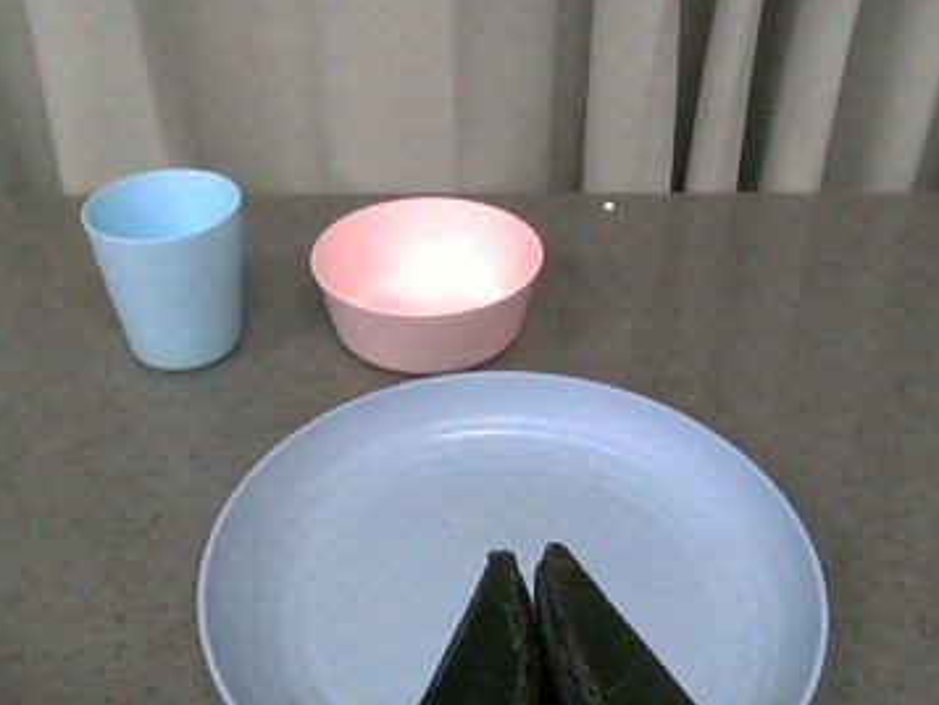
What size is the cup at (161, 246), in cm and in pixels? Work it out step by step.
Actual size ≈ 10.1 cm
Edges: (161, 169), (161, 366)
Apparent size = 366 - 169 = 197 px
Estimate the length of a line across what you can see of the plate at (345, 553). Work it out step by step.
Actual size ≈ 22.2 cm
Edges: (198, 618), (814, 548)
Apparent size = √((814 - 198)² + (618 - 548)²) = 620 px
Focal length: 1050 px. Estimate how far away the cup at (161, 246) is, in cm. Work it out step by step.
Distance = focal length · actual size / apparent size = 1050 · 10.1 / 197 = 53.8 cm
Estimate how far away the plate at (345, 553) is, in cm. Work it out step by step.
Distance = focal length · actual size / apparent size = 1050 · 22.2 / 620 = 37.6 cm
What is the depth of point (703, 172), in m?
0.690
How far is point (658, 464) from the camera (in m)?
0.437
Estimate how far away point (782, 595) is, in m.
0.375
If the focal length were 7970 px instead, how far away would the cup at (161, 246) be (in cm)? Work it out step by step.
Distance = focal length · actual size / apparent size = 7970 · 10.1 / 197 = 408.6 cm
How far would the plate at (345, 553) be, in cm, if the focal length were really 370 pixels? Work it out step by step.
Distance = focal length · actual size / apparent size = 370 · 22.2 / 620 = 13.2 cm
